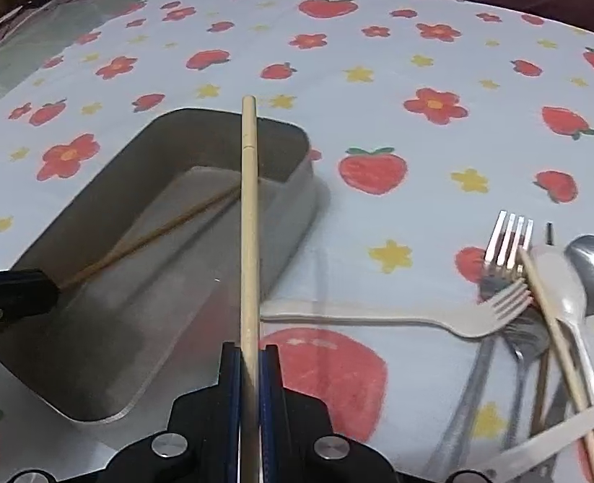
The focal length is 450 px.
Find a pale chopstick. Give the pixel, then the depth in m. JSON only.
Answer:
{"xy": [249, 225], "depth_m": 0.141}

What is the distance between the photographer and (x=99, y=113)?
42.4cm

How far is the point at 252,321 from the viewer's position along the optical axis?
0.124 meters

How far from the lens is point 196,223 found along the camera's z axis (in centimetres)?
29.6

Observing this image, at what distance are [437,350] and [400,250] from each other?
69mm

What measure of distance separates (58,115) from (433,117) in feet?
1.297

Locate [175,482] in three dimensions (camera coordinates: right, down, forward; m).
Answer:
(-0.021, 0.044, 0.070)

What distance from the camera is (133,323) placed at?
9.74 inches

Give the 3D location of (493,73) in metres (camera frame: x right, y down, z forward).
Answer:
(0.203, -0.169, 0.399)

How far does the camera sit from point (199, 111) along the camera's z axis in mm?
295

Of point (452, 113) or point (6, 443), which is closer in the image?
point (6, 443)

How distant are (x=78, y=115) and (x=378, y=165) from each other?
0.328 metres

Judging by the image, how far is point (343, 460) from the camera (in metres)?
0.075

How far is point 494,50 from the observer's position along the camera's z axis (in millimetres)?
432

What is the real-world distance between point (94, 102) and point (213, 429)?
0.459m

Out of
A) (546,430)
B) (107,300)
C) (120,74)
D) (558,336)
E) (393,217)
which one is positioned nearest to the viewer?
(546,430)

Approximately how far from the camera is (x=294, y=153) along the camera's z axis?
0.913 ft

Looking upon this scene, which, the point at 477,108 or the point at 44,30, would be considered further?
the point at 44,30
